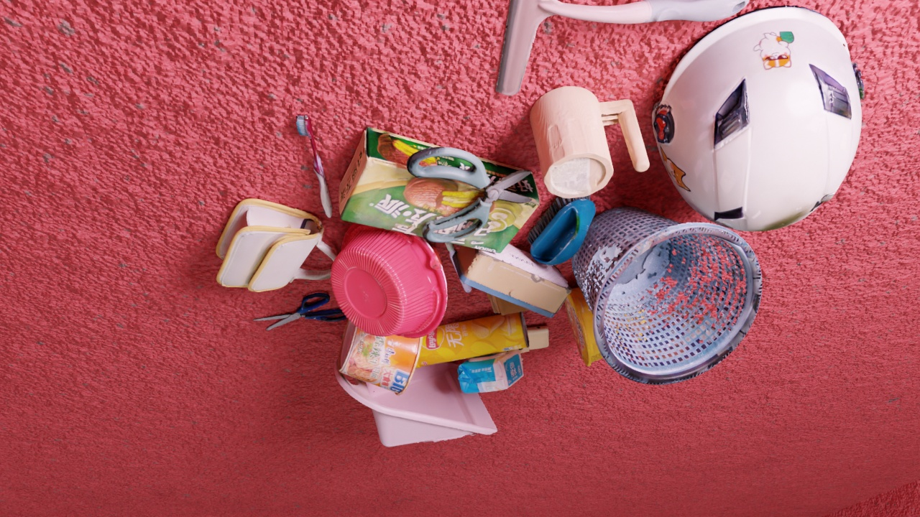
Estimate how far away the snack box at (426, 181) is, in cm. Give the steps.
Opposite edges: (345, 170), (531, 215)
Real size parallel to the image plane: about 24.8 cm
Size in pixels = sqrt((531 - 345)^2 + (215 - 170)^2) = 191 px
Focal length: about 660 px
Distance from the camera = focal length * real size / size in pixels = 660 * 24.8 / 191 = 85.7 cm
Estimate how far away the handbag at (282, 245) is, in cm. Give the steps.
Opposite edges: (216, 253), (334, 253)
Real size parallel to the image plane: about 17.2 cm
Size in pixels = 334 - 216 = 118 px
Distance from the camera = focal length * real size / size in pixels = 660 * 17.2 / 118 = 96.2 cm
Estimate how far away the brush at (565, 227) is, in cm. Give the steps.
Opposite edges: (587, 197), (540, 263)
Real size parallel to the image plane: about 11.6 cm
Size in pixels = sqrt((587 - 540)^2 + (263 - 197)^2) = 81 px
Distance from the camera = focal length * real size / size in pixels = 660 * 11.6 / 81 = 94.5 cm
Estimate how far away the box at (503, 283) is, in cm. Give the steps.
Opposite edges: (450, 253), (568, 294)
Real size parallel to the image plane: about 18.5 cm
Size in pixels = sqrt((568 - 450)^2 + (294 - 253)^2) = 125 px
Distance from the camera = focal length * real size / size in pixels = 660 * 18.5 / 125 = 97.7 cm
